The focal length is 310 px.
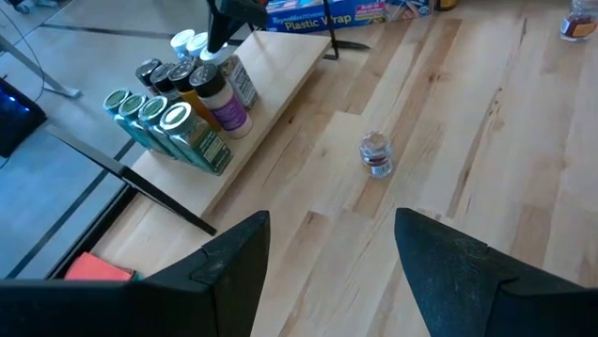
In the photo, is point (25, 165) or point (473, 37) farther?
point (25, 165)

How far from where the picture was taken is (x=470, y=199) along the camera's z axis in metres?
0.37

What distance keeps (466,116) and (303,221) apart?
277mm

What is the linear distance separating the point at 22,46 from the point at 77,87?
1.65 metres

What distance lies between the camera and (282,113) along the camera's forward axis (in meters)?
0.50

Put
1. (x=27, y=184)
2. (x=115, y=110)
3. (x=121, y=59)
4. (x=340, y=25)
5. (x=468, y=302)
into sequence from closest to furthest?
1. (x=468, y=302)
2. (x=115, y=110)
3. (x=340, y=25)
4. (x=27, y=184)
5. (x=121, y=59)

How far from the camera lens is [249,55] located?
0.61 metres

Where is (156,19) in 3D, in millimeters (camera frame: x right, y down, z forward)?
(-1470, -1536, 3130)

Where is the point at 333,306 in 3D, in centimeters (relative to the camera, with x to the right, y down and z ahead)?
(3.9, 15.7, 34.5)

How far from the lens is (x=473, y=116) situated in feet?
1.41

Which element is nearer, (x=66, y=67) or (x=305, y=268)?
(x=305, y=268)

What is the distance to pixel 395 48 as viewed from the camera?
557mm

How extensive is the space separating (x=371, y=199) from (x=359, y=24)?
1.319ft

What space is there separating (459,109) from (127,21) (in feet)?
12.83

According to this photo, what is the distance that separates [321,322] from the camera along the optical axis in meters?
0.34

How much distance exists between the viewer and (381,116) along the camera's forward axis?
0.48 meters

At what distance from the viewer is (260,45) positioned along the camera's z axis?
61.5cm

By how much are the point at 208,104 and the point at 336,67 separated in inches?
10.57

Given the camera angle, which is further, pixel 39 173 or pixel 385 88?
pixel 39 173

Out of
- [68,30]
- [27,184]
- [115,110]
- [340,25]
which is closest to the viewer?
[115,110]

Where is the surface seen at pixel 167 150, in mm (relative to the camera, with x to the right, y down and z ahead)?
(-200, -28, 465)

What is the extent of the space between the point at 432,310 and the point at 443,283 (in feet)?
0.04

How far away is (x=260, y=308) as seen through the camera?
36.8 centimetres
